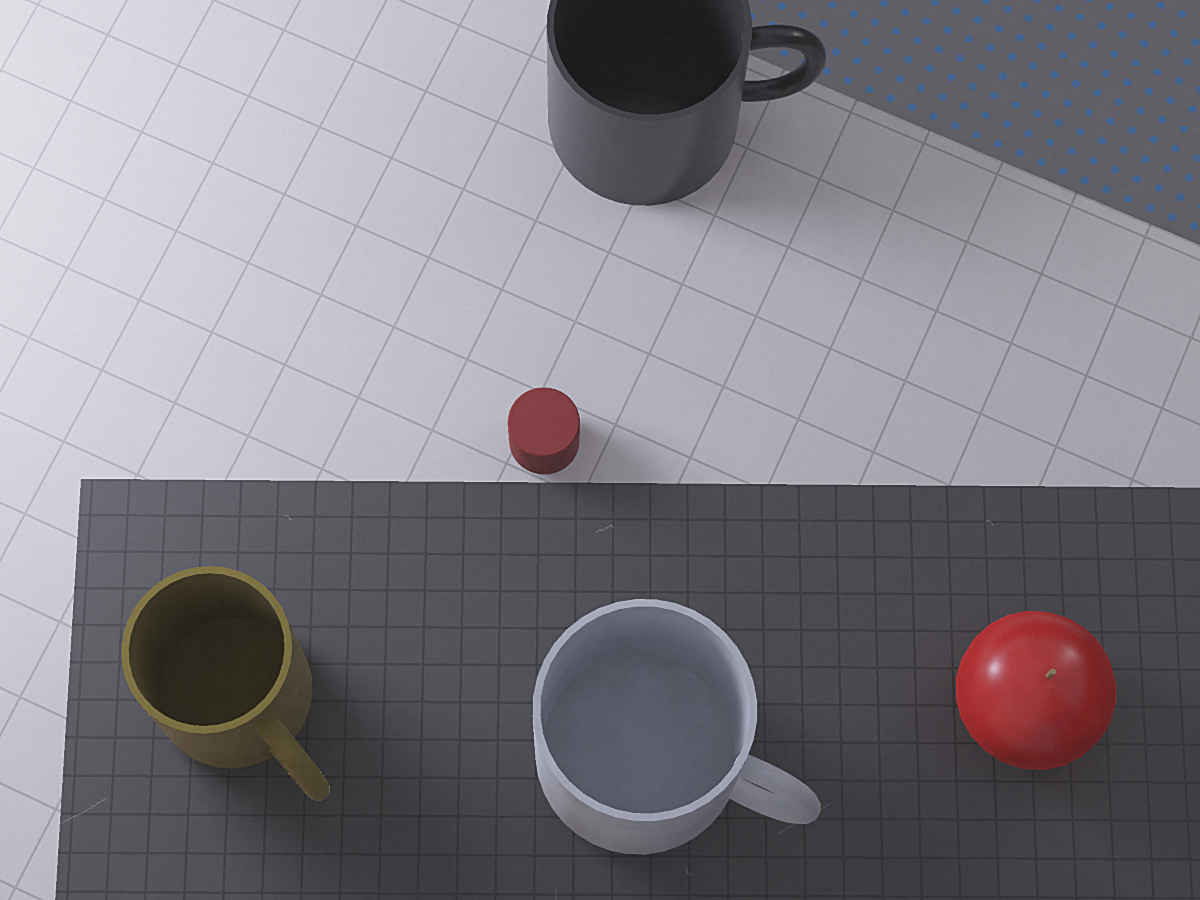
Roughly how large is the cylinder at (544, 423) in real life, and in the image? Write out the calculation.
Real size ≈ 4.0 cm
Endpoints: (544, 387), (544, 474)
Apparent size = 474 - 387 = 87 px
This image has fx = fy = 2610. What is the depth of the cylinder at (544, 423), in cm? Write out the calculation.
Distance from the camera = focal length · real size / apparent size = 2610 · 4.0 / 87 = 120.0 cm
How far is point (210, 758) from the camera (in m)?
1.120
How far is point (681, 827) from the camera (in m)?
1.074
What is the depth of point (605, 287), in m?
1.207
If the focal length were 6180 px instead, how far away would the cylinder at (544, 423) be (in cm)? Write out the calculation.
Distance from the camera = focal length · real size / apparent size = 6180 · 4.0 / 87 = 284.1 cm
